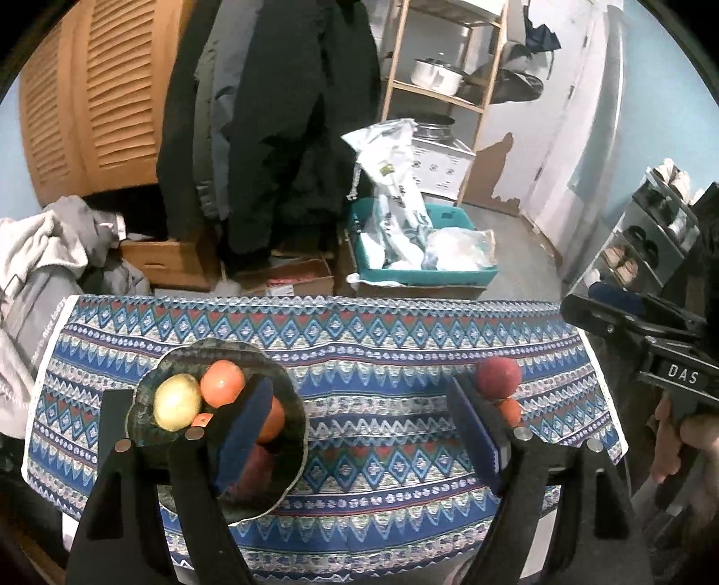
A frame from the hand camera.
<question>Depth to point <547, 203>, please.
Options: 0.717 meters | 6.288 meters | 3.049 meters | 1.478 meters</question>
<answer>1.478 meters</answer>
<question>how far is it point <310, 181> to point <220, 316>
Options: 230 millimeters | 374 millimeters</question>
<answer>374 millimeters</answer>
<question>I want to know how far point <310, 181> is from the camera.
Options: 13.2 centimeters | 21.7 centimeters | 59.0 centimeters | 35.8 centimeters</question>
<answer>59.0 centimeters</answer>
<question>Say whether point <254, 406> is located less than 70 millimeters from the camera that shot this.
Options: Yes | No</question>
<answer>No</answer>
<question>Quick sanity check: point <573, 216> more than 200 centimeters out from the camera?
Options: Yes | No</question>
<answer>No</answer>
